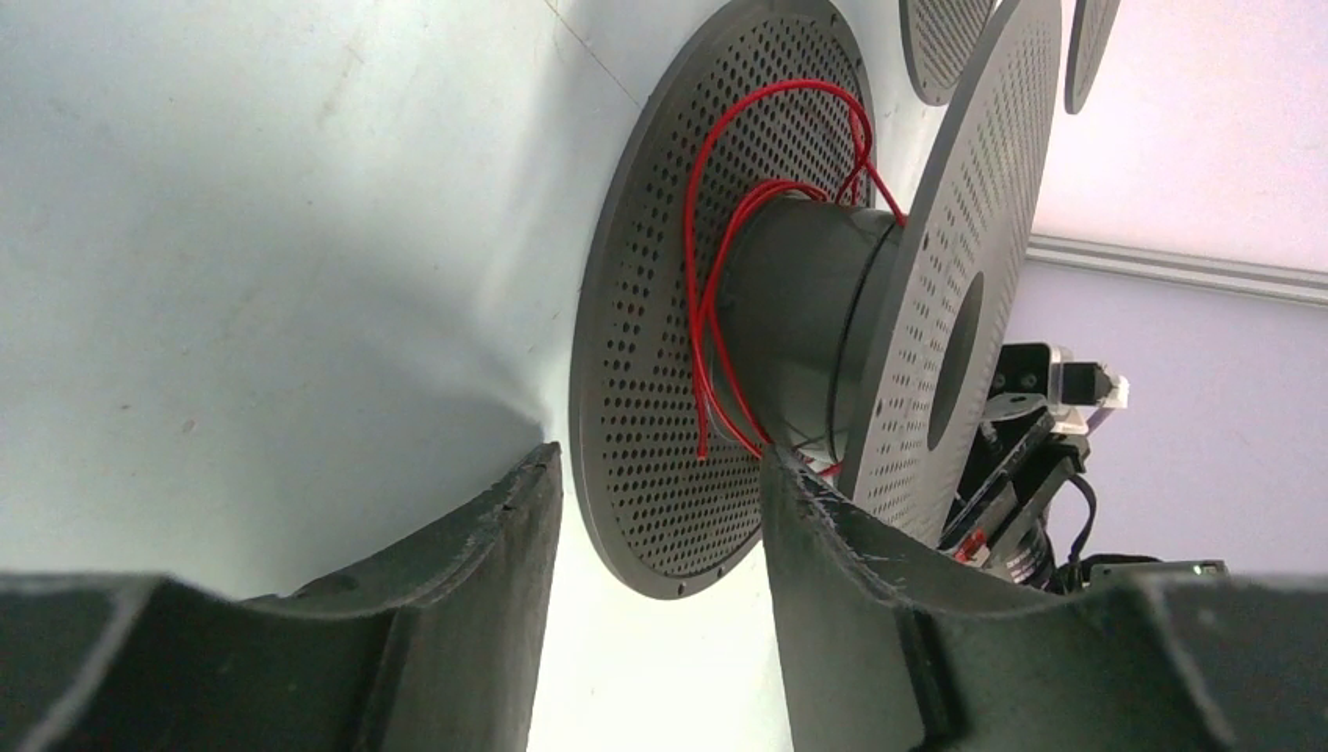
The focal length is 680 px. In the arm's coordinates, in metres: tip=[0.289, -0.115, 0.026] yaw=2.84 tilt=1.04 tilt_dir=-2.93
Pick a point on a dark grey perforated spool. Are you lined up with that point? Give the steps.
Dark grey perforated spool: at (671, 509)
Where the gripper would land if lowered straight down: (588, 437)
Error right in the image ≈ 0.035 m
Error up in the image ≈ -0.042 m
Image right, in the arm's axes = (cos(yaw), sin(yaw)) = (cos(2.84), sin(2.84)) = (-0.955, 0.297)
Image up, in the arm's axes = (-sin(yaw), cos(yaw)) = (-0.297, -0.955)
Move = error right × image right + error up × image up = 0.035 × (-0.955, 0.297) + (-0.042) × (-0.297, -0.955) = (-0.021, 0.051) m
New position = tip + move = (0.289, -0.115) + (-0.021, 0.051) = (0.268, -0.064) m
Length of the move = √((-0.021)² + 0.051²) = 0.055 m
Lined up (within 0.02 m)? 0.055 ≥ 0.02, so no
